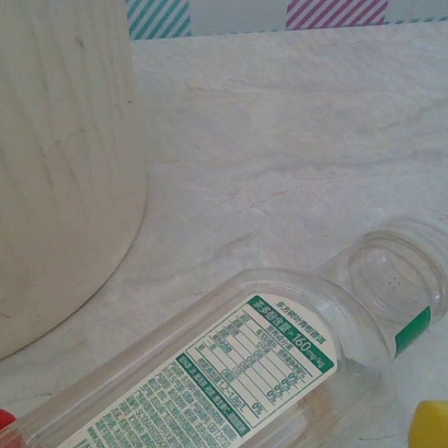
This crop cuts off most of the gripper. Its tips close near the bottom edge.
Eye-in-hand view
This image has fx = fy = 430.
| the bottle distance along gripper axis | 7 mm |
